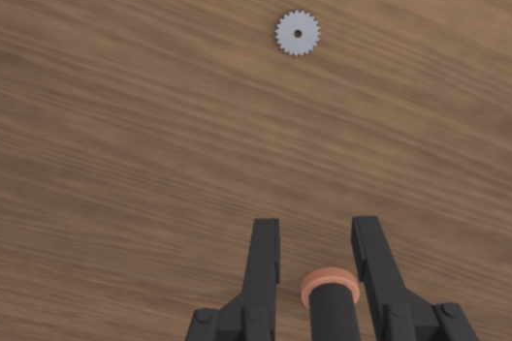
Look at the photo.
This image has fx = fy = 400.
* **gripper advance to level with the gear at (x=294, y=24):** 29.8 centimetres
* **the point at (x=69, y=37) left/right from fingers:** Left 23.6 centimetres
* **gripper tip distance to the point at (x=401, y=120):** 35.1 centimetres
